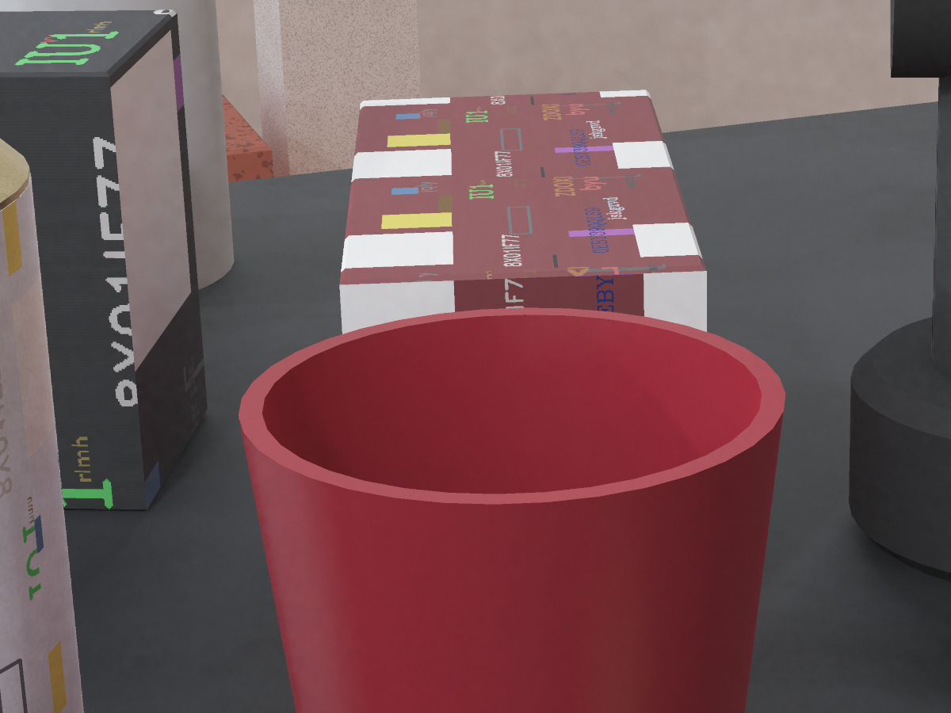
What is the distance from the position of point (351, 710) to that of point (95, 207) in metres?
0.215

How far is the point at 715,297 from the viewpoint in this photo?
64.8 cm

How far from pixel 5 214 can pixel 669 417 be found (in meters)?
0.094

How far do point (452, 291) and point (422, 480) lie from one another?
8.8 cm

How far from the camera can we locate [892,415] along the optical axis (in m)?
0.481

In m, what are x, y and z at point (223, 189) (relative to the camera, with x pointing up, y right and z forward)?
(0.044, -0.067, 0.675)

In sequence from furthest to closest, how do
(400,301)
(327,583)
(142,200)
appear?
(142,200) > (400,301) > (327,583)

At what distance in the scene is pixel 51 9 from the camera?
0.628 m

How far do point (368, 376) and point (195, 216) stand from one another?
0.320m

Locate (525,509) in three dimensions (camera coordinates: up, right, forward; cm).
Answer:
(-1.8, 0.6, 29.3)

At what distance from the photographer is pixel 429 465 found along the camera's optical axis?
0.358 m

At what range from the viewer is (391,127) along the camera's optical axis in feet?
1.760

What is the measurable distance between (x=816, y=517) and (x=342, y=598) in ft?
0.739

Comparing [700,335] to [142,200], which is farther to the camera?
[142,200]

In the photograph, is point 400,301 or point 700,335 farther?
point 400,301

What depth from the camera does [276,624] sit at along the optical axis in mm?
478

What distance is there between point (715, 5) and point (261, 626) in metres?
3.376

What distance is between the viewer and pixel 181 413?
55.8 centimetres

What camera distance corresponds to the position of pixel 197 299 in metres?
0.573

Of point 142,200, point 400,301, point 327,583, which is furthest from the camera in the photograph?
point 142,200

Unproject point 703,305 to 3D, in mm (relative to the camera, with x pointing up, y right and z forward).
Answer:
(9, 40, 442)

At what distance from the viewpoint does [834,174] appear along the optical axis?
750mm
